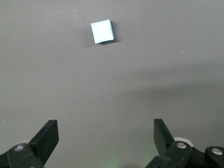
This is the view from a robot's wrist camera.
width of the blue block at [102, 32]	6 centimeters.
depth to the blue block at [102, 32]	51 centimeters.
